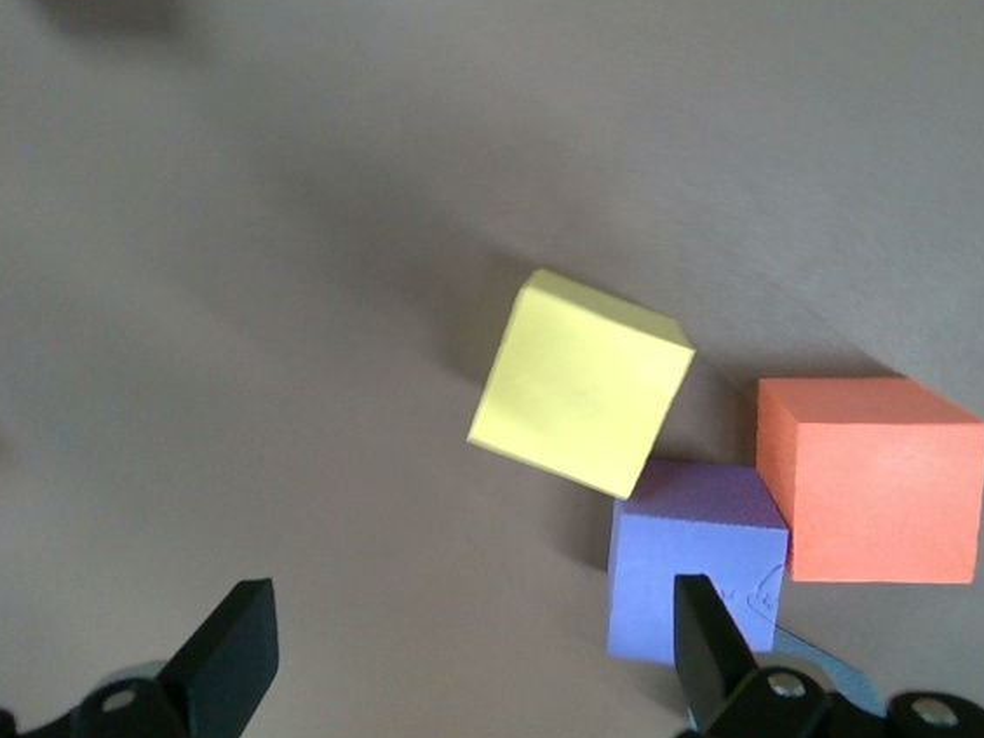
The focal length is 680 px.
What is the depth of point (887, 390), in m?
0.261
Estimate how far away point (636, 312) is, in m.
0.264
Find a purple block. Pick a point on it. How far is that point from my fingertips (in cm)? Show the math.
Where the fingertips would meet: pixel (475, 587), depth ≈ 16.4 cm
Purple block: pixel (695, 517), depth ≈ 24.4 cm
Ahead = object depth − fingertip depth = 24.4 − 16.4 = 8.0 cm
Right of the fingertips ≈ 7.5 cm
Down from the fingertips ≈ 0.4 cm
Straight-line distance = √(ahead² + right² + down²) = √(8.0² + 7.5² + 0.4²) = 11.0 cm
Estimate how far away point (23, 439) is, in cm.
33.3
